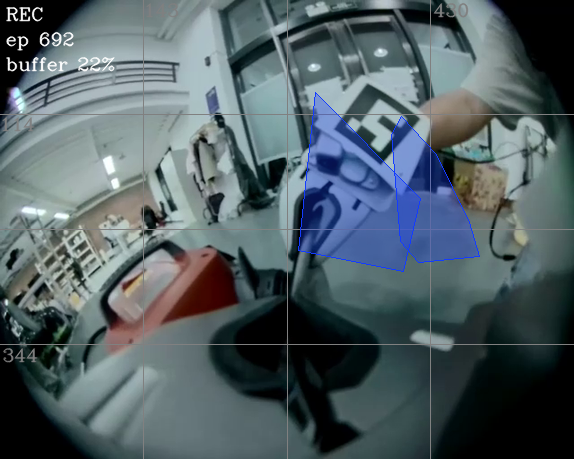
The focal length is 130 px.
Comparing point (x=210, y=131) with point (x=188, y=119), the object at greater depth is point (x=188, y=119).
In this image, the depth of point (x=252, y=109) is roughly 1.7 metres.
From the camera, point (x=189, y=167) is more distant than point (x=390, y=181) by 1.9 metres.
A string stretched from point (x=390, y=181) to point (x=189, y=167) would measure 2.9 metres.
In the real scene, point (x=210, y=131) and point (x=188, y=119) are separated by 1.2 metres, point to point.
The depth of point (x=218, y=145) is 1.8 metres.
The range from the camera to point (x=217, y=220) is 1.9 metres.
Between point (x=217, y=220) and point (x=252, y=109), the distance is 1.9 metres.
